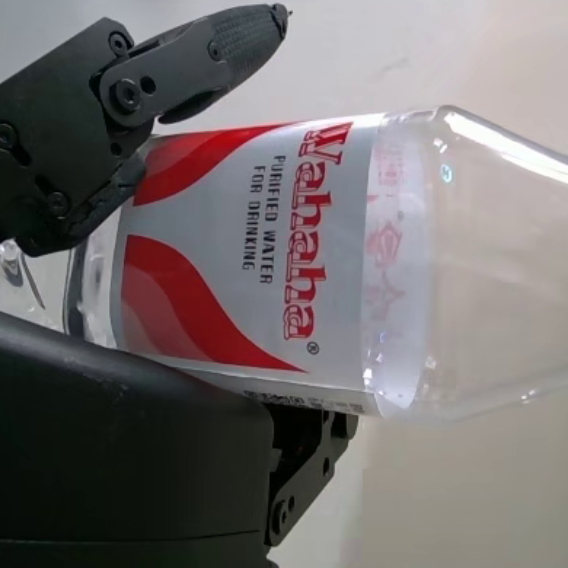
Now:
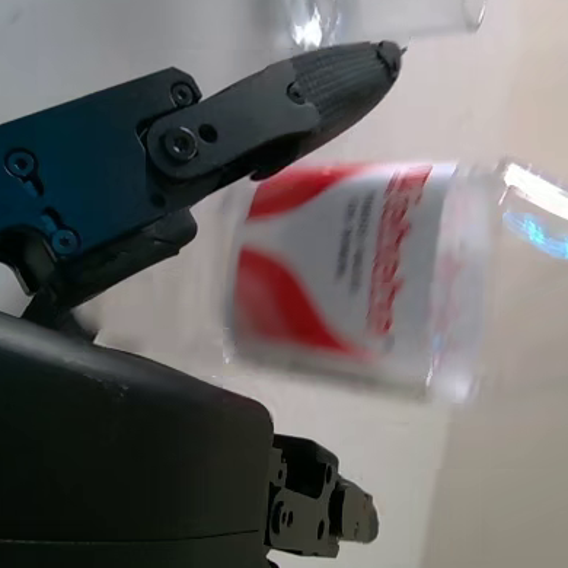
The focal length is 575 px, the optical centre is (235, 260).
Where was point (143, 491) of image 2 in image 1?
on the gripper
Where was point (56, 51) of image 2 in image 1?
out of view
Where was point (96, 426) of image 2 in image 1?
on the gripper
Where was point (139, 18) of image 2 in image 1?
out of view
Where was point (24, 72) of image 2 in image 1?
out of view
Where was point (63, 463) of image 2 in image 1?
on the gripper
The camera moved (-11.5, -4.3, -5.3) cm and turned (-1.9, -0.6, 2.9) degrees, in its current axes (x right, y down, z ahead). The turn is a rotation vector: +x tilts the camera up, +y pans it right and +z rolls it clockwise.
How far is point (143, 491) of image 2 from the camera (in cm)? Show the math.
In image 1: it moves with the camera, so can't triangulate
Depth ≈ 6.7 cm
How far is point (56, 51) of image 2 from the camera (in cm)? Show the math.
In image 1: out of view, so can't triangulate
Depth ≈ 15.9 cm
